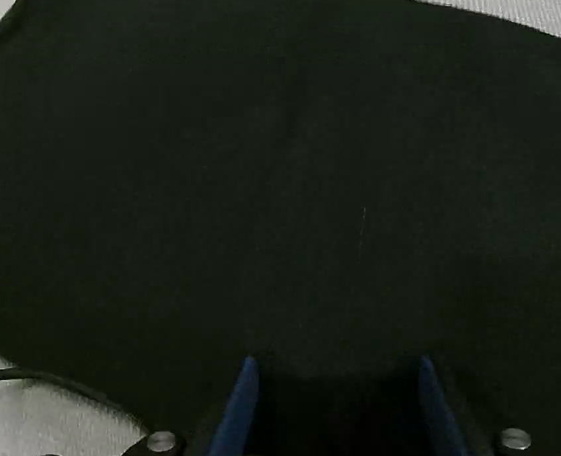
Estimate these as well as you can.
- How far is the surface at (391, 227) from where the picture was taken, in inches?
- ~4.7in
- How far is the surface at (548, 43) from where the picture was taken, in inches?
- ~5.3in
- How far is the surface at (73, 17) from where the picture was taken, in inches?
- ~7.5in
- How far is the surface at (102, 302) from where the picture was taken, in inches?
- ~4.9in
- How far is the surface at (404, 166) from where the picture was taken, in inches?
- ~4.9in
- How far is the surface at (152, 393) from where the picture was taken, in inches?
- ~4.4in
